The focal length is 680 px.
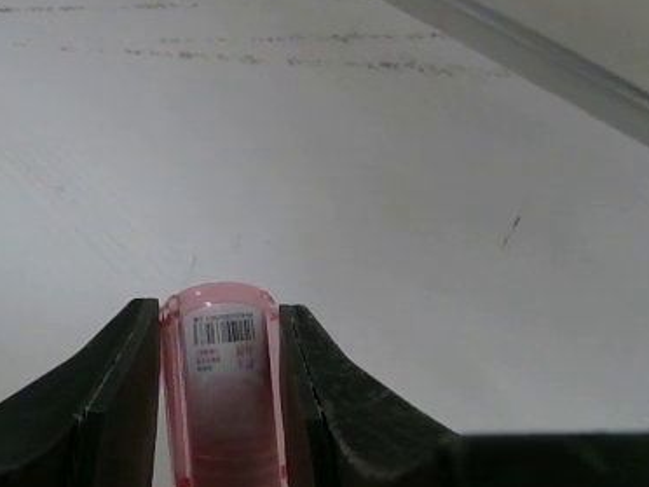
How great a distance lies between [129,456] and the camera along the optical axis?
0.309 ft

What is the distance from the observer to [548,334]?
0.266 metres

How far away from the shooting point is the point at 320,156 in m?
0.306

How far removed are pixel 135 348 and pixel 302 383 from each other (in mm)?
30

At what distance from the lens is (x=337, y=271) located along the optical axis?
0.924 feet

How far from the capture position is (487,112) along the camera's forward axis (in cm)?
31.0

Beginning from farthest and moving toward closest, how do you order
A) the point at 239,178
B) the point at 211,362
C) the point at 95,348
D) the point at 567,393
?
the point at 239,178
the point at 567,393
the point at 211,362
the point at 95,348

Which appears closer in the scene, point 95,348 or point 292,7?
point 95,348

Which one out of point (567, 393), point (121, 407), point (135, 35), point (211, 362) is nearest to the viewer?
point (121, 407)

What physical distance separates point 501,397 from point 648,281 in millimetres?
73

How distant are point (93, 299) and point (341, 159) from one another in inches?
4.86

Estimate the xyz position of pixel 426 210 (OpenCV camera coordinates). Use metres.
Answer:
(0.042, -0.014, 0.291)

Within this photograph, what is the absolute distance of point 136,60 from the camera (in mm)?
337

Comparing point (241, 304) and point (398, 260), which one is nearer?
point (241, 304)

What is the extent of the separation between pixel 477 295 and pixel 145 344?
183 mm

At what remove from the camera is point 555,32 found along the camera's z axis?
331 millimetres

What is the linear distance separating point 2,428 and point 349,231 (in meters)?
0.220

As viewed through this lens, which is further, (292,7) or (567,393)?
(292,7)

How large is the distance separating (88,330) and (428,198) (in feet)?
0.502

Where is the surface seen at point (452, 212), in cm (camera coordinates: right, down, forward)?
(5.2, -1.3, 29.0)

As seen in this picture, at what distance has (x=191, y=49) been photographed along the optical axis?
337mm

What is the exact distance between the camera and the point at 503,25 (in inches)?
13.27

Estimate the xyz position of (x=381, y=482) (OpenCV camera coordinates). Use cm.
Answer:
(0.3, 1.5, 4.3)
